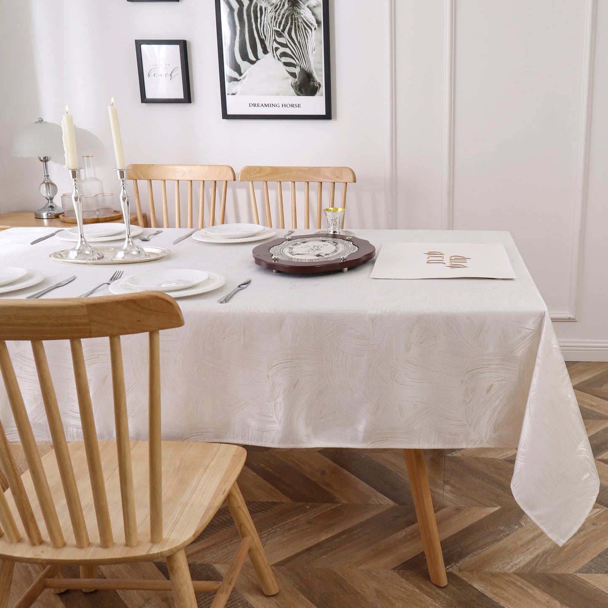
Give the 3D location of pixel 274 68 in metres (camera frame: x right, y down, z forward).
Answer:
(-0.13, -1.00, 2.58)

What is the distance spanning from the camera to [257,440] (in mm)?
1176

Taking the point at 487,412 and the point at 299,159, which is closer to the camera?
the point at 487,412

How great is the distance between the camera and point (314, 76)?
8.45 feet

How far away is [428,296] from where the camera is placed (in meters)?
1.18

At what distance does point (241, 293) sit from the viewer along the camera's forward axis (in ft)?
4.00

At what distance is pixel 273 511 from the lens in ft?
5.62

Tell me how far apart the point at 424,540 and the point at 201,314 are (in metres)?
0.74

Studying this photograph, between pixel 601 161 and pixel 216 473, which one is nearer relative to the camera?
pixel 216 473

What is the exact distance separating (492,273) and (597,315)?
5.38 ft

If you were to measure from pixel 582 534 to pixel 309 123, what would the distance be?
1882 mm

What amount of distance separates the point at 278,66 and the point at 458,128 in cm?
80

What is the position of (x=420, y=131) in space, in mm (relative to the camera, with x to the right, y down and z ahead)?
(497, -731, 2600)

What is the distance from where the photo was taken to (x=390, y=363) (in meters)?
1.12

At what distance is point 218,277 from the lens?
130 cm

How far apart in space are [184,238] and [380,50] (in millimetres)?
1330

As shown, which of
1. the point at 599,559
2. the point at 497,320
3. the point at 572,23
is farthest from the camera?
the point at 572,23

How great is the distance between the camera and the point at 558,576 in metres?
1.42

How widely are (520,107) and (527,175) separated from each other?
11.1 inches

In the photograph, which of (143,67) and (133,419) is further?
(143,67)

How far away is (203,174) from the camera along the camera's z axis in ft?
7.55

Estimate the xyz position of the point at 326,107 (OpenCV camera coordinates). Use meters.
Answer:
(0.10, -0.84, 2.60)

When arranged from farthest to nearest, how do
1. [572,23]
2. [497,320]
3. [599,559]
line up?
[572,23], [599,559], [497,320]
